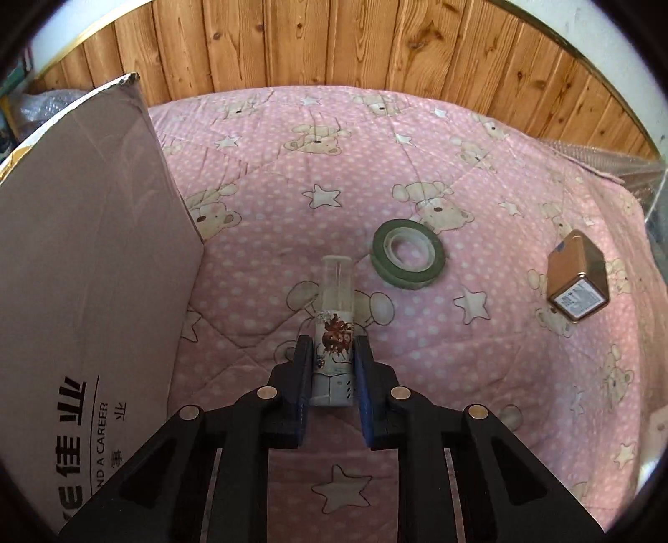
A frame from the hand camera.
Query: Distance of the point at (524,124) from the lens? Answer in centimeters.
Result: I'd say 30.3cm.
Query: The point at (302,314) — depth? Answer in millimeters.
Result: Estimated at 137mm.
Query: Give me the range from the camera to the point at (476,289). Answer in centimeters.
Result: Somewhere near 15.0cm.
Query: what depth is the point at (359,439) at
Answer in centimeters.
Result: It's roughly 10.6cm from the lens.
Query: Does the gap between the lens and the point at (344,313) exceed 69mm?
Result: Yes
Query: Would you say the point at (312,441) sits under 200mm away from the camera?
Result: Yes
